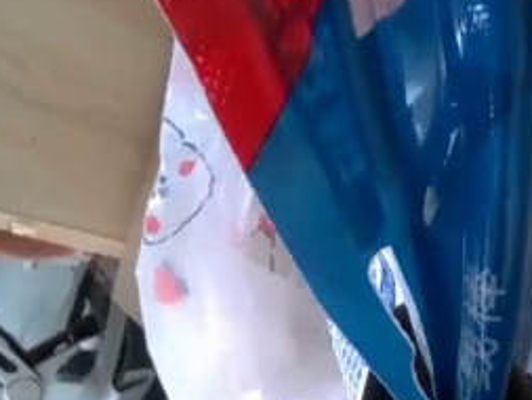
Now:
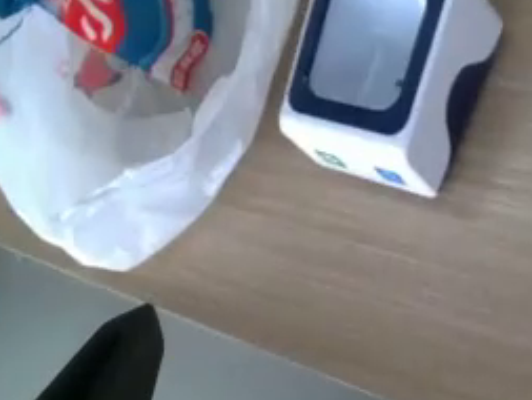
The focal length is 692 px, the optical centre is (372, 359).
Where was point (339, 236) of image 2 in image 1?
out of view
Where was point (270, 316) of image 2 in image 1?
out of view
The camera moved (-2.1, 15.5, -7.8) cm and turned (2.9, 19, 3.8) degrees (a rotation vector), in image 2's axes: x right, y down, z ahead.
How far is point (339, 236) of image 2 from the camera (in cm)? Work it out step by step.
Match in image 1: out of view, so can't triangulate
Estimated depth ≈ 41.8 cm
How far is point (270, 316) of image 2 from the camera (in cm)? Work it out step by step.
Match in image 1: out of view, so can't triangulate
Estimated depth ≈ 43.2 cm
